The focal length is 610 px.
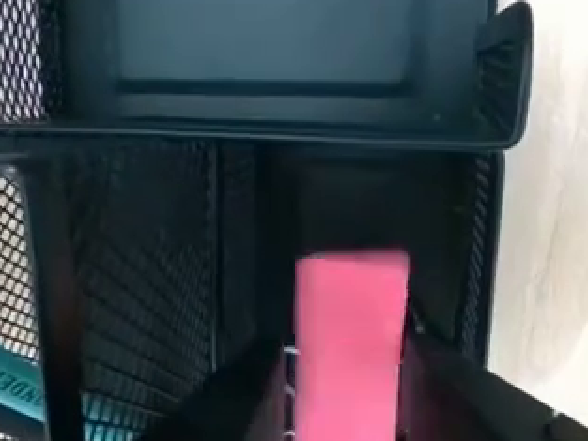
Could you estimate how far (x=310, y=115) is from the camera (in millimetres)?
151

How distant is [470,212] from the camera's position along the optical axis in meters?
0.146

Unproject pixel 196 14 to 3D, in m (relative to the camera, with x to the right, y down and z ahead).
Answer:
(-0.024, -0.050, 0.150)

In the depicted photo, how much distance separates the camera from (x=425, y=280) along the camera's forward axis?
15.4cm

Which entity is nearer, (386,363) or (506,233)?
(386,363)

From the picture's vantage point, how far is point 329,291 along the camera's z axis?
9.9 cm

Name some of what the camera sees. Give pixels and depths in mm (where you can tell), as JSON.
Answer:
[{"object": "black mesh organizer", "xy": [209, 27]}, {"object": "pink eraser", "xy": [350, 355], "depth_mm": 100}]

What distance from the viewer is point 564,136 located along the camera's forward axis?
14.5 cm

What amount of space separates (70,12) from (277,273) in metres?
0.084

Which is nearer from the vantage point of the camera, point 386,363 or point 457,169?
point 386,363

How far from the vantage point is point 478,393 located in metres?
0.078

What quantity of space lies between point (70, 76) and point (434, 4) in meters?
0.091

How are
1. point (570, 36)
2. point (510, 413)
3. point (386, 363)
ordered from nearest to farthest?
point (510, 413), point (386, 363), point (570, 36)

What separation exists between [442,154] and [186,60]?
0.067 meters

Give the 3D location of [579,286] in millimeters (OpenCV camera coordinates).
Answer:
(70, 16, 151)

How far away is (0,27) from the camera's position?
132 millimetres

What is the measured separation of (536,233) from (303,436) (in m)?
0.082

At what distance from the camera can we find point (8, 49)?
135 mm
